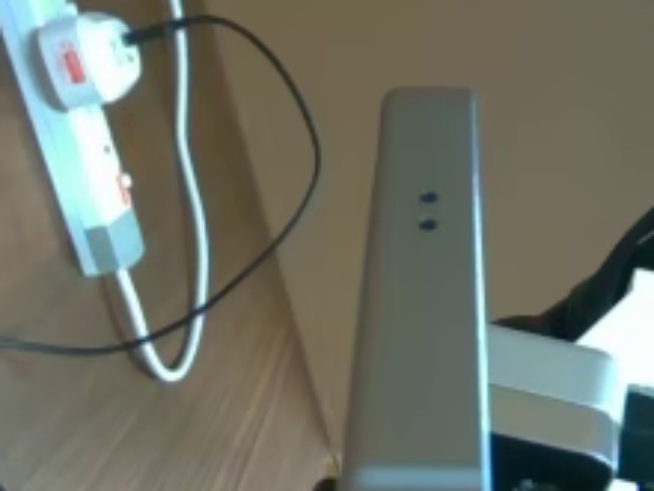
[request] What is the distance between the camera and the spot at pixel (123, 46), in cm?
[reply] From the viewpoint of this photo, the spot at pixel (123, 46) is 56.2 cm away.
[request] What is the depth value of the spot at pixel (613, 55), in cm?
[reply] In camera coordinates, the spot at pixel (613, 55) has a depth of 90.4 cm.
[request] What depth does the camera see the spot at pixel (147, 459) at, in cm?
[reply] The range from the camera to the spot at pixel (147, 459) is 62.3 cm.
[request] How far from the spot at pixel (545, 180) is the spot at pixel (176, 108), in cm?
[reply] The real-world distance between the spot at pixel (176, 108) and the spot at pixel (545, 180) is approximately 37.0 cm.
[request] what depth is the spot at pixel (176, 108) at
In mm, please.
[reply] The camera is separated from the spot at pixel (176, 108) by 804 mm.
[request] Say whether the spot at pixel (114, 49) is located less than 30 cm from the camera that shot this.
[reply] no
